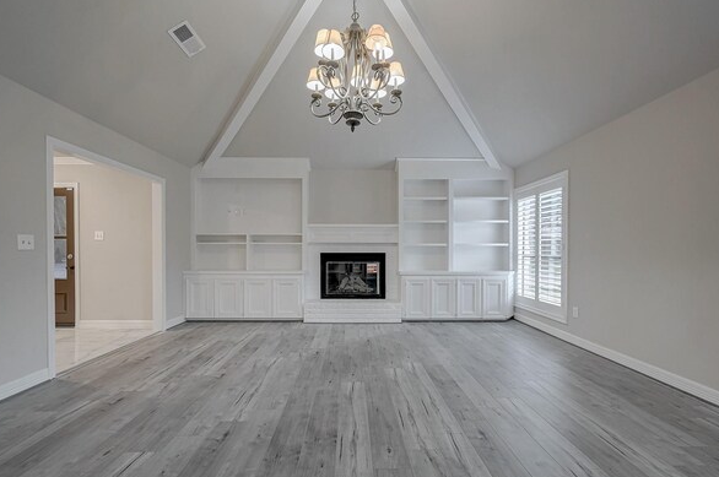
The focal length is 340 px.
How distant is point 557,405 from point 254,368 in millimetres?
2621

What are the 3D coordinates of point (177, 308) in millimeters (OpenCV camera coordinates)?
(-2829, 1088, 5234)

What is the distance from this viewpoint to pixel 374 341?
4.33 meters

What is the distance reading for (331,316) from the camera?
540 cm

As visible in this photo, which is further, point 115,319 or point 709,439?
point 115,319

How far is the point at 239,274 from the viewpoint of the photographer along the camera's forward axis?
549 centimetres

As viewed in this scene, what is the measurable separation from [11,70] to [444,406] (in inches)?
167

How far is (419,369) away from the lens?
3.30 m

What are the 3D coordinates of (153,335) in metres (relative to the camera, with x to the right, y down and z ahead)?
(-2.83, 1.33, 4.63)

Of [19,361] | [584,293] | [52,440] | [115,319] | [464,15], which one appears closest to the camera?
[52,440]

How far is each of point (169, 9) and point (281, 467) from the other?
151 inches

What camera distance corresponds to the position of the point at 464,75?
4254 millimetres

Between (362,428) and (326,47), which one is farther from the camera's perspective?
(326,47)

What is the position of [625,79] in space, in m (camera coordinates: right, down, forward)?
(2.41, -1.45, 3.19)

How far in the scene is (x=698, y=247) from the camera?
2834 mm

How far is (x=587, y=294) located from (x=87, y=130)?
19.2 ft

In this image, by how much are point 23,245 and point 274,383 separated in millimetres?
2399

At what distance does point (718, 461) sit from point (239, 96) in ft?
18.5

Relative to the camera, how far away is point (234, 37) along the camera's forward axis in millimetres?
3746

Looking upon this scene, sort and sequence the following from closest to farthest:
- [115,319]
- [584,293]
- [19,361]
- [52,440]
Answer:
[52,440] → [19,361] → [584,293] → [115,319]

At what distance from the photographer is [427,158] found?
225 inches

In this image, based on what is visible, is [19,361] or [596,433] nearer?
[596,433]

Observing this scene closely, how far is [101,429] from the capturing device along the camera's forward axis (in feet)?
7.07
